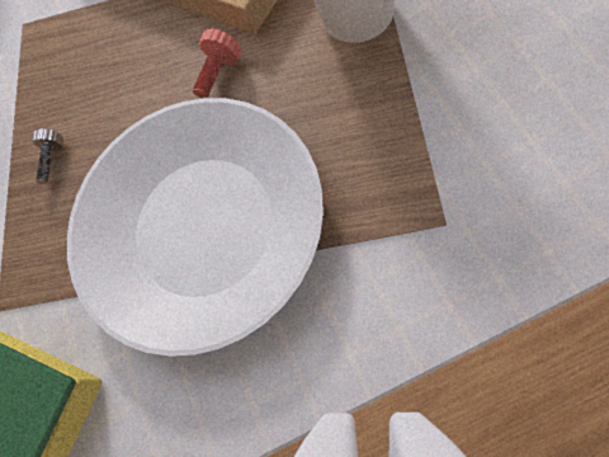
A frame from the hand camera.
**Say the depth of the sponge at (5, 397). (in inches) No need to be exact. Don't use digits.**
ten inches

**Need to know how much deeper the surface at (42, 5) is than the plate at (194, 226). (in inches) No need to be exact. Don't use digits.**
four inches

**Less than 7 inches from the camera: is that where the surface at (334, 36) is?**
nope

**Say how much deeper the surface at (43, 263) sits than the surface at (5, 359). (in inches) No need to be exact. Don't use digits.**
two inches

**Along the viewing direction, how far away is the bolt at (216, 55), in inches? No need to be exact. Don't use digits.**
thirteen inches

